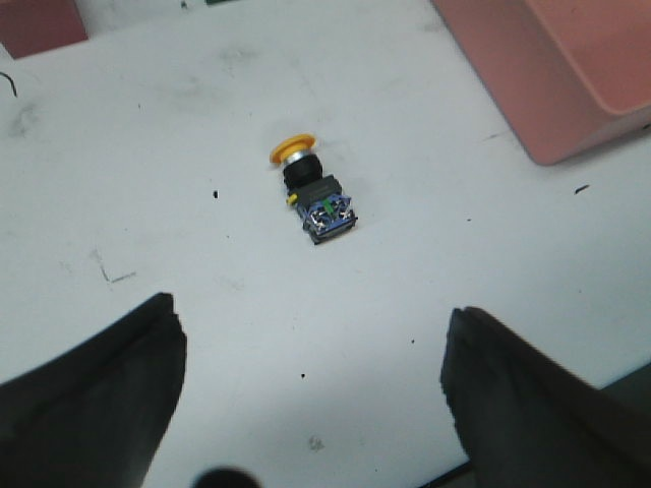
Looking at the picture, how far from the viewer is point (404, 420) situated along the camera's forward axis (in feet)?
1.07

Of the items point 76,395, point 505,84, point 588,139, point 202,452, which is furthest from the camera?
point 505,84

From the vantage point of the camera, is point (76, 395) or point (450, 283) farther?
point (450, 283)

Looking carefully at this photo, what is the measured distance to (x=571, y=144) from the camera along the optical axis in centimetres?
36.6

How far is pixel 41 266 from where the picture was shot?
339mm

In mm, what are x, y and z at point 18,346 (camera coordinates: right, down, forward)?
(-195, 79, 320)

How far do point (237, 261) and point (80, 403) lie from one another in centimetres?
28.0

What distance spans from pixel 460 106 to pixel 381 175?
9.6cm

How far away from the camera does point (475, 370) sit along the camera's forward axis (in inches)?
3.82

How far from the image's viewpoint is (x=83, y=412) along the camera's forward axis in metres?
0.07

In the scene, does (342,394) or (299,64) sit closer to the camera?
(342,394)

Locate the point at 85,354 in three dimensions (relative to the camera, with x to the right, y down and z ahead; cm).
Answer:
(-4.0, 2.2, 8.4)

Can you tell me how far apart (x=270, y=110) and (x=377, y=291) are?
0.551 ft

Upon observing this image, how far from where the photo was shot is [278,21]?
434mm

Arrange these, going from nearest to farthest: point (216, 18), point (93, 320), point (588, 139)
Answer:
1. point (93, 320)
2. point (588, 139)
3. point (216, 18)

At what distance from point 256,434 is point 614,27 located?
466 mm

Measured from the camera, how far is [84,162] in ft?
1.21

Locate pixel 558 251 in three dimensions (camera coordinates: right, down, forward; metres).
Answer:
(0.176, 0.023, 0.379)

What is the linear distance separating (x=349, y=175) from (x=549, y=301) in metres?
0.17

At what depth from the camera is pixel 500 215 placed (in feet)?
1.27

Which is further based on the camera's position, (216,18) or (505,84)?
(216,18)

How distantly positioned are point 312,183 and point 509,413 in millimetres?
273

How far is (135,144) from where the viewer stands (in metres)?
0.38
